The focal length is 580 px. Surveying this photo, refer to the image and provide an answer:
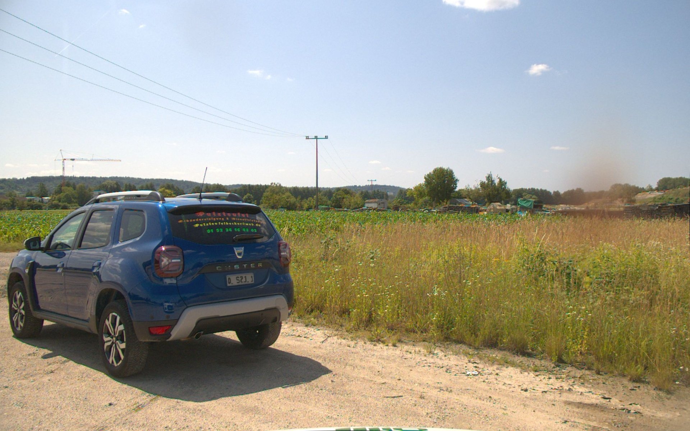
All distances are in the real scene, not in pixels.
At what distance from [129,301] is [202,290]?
2.18 ft

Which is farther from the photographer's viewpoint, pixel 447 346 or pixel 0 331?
pixel 0 331

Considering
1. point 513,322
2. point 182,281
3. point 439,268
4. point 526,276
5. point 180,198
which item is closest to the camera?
point 182,281

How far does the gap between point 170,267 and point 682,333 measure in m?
4.79

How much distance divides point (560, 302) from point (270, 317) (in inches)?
143

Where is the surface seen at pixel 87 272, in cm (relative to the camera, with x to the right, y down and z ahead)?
(-253, 55, 557)

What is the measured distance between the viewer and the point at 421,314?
296 inches

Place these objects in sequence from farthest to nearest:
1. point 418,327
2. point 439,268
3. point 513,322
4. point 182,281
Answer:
point 439,268 > point 418,327 > point 513,322 > point 182,281

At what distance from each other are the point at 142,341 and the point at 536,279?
471 cm

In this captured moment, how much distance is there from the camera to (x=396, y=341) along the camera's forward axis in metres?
6.63

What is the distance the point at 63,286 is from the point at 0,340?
160 cm

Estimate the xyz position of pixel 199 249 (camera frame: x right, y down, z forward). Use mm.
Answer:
(-1359, 320, 5203)

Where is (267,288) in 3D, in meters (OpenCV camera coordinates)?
(-0.81, 0.72, 5.68)

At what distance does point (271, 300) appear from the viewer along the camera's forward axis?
567 centimetres

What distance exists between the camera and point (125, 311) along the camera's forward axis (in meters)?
5.27

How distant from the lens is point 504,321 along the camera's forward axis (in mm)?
6629

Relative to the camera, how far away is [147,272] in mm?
5094

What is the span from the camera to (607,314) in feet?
20.9

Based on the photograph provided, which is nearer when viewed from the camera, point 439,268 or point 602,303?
point 602,303

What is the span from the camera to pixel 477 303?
7111mm

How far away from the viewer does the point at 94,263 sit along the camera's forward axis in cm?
576

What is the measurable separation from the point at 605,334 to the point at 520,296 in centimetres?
143

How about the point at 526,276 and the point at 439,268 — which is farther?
the point at 526,276
